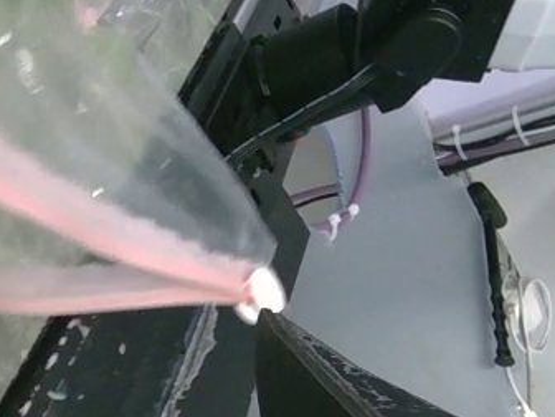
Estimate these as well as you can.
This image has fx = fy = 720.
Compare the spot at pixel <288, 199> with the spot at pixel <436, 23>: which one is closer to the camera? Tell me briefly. The spot at pixel <436, 23> is closer to the camera.
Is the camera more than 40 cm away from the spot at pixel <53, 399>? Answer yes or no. no
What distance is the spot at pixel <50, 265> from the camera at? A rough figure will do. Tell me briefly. That's 27 cm.
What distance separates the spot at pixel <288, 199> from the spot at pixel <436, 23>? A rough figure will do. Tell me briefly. 14 cm
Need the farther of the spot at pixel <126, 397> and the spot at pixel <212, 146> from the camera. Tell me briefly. My answer is the spot at pixel <212, 146>.
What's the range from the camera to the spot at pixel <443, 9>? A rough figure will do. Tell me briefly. Maybe 37 cm.
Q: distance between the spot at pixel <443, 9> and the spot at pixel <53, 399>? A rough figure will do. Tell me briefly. ~26 cm
